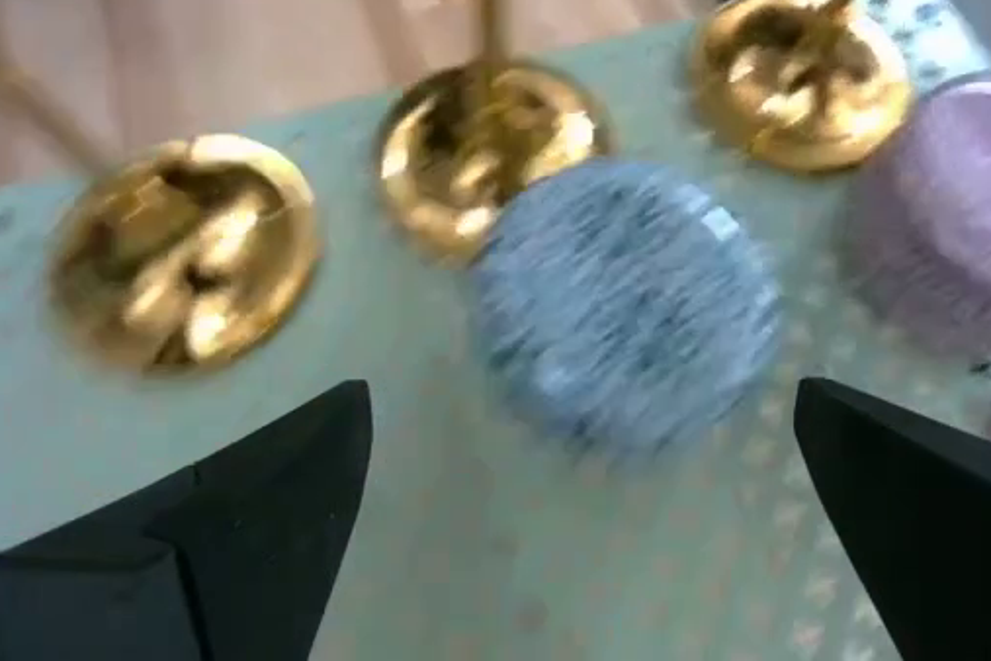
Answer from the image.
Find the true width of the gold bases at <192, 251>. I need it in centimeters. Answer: About 6.8 centimeters, judging by the image.
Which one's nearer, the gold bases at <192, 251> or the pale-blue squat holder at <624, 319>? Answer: The pale-blue squat holder is closer.
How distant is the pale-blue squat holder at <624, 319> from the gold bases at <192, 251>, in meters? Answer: 0.110 meters
